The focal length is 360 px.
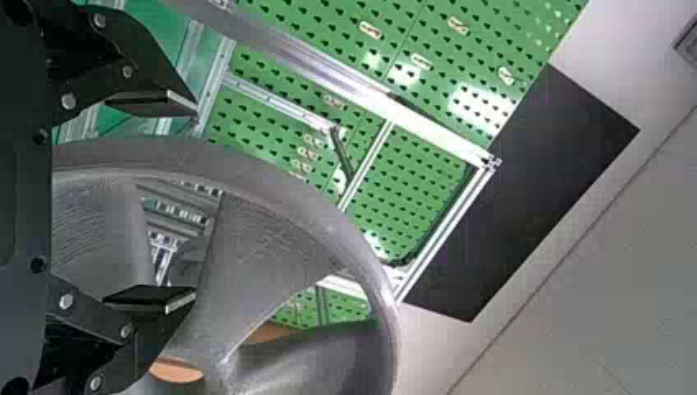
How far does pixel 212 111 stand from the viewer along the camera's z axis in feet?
3.77

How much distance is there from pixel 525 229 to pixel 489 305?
0.48m

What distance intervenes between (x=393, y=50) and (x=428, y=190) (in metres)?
0.54

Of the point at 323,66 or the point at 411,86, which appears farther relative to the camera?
the point at 411,86

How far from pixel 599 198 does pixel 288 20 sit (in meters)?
1.58

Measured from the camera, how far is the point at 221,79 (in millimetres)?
1085

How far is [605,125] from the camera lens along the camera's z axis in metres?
1.46

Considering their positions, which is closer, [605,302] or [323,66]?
[323,66]

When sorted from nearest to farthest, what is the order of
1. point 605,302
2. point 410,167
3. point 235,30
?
point 235,30, point 410,167, point 605,302

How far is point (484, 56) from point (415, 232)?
710mm

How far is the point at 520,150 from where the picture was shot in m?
1.44

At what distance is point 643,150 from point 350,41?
1421mm

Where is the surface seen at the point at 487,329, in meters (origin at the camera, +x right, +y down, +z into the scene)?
(0.783, 0.727, 1.977)

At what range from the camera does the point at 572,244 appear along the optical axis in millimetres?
1773

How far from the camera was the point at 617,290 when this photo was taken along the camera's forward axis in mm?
1622

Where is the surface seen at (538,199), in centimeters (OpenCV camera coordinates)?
(85.5, -0.1, 158.2)

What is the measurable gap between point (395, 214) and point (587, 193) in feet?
3.13

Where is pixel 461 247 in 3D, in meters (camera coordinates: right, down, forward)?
(0.527, 0.221, 1.645)

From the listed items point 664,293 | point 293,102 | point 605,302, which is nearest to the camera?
point 293,102

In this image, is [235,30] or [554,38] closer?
[235,30]

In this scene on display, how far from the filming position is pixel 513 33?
118.3cm

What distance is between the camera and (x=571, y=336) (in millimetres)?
1727

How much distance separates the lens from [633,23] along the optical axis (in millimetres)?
1312
